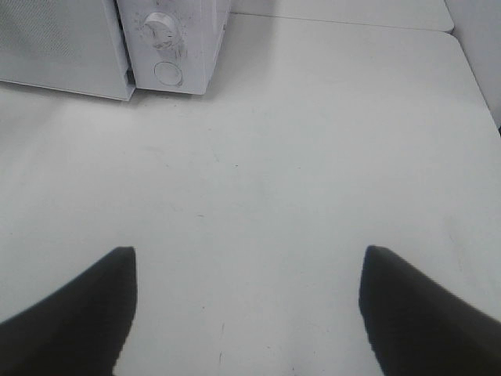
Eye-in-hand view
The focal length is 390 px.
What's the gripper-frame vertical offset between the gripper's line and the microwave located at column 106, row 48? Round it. 4 centimetres up
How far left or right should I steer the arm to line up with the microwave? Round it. 17 centimetres to the left
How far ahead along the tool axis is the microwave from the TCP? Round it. approx. 40 centimetres
